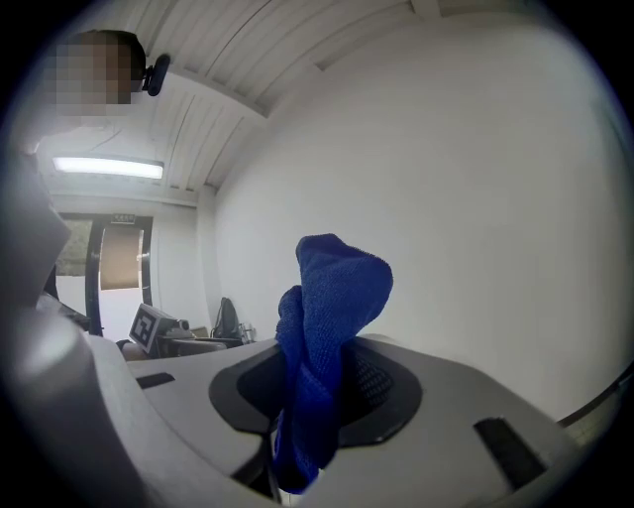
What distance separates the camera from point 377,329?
48.8 centimetres

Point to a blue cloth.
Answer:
(326,327)

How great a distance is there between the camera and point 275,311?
2.826ft

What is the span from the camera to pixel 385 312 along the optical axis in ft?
1.59

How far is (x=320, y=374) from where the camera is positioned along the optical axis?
0.256 ft

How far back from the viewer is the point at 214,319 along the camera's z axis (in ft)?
4.07

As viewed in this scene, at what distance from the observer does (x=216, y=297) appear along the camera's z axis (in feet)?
4.35

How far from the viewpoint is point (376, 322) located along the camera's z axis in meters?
0.49

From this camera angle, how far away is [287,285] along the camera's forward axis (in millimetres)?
806
